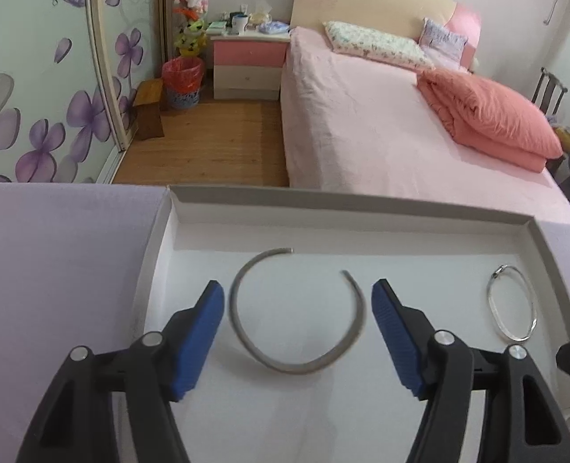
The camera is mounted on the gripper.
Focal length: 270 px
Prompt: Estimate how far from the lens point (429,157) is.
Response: Its depth is about 79.2 centimetres.

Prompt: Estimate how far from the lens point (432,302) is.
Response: Its depth is about 16.5 centimetres.

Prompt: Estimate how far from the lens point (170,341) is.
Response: Its depth is about 7.4 centimetres.

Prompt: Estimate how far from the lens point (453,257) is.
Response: Its depth is about 18.7 centimetres.

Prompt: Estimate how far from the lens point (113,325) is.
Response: Its depth is about 13.3 centimetres.

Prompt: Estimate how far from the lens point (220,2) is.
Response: Its depth is about 127.9 centimetres.

